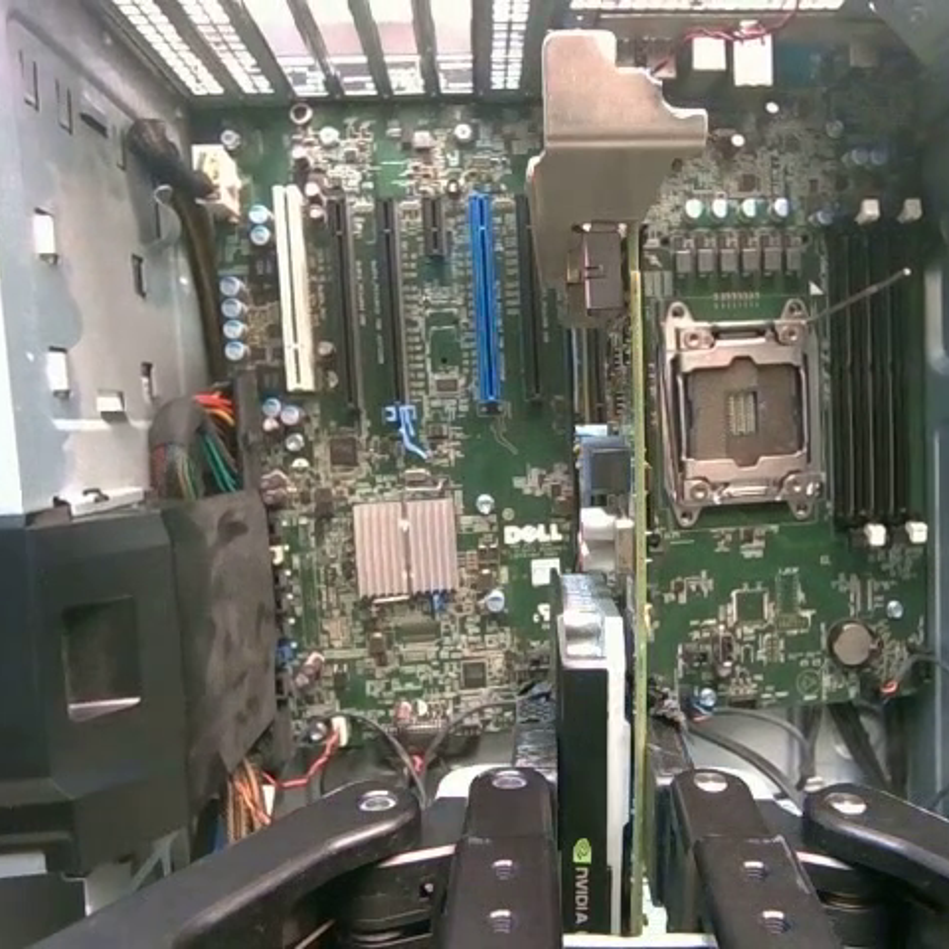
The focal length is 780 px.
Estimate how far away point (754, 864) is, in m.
0.085
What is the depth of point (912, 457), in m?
0.369
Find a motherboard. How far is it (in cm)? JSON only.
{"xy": [447, 426], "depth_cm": 35.2}
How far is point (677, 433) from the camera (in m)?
0.358
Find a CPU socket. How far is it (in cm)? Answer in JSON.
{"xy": [738, 384], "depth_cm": 36.0}
